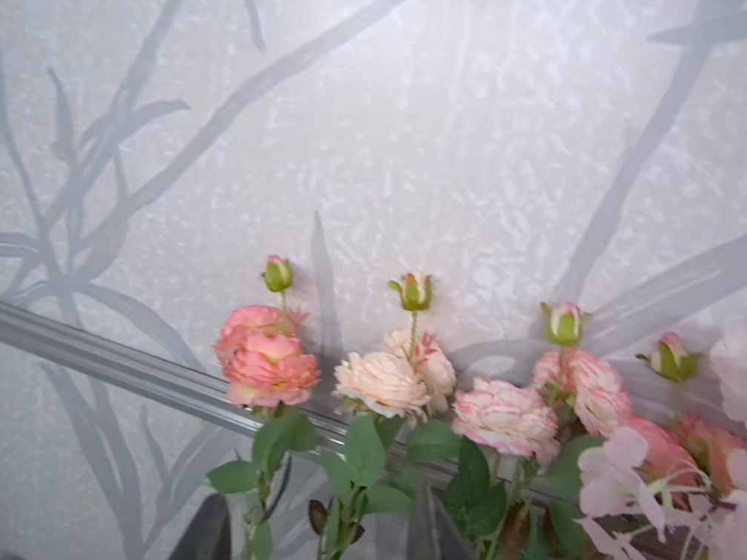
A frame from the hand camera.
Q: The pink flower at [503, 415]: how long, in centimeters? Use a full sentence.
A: The real-world length of the pink flower at [503, 415] comes to approximately 7.3cm.
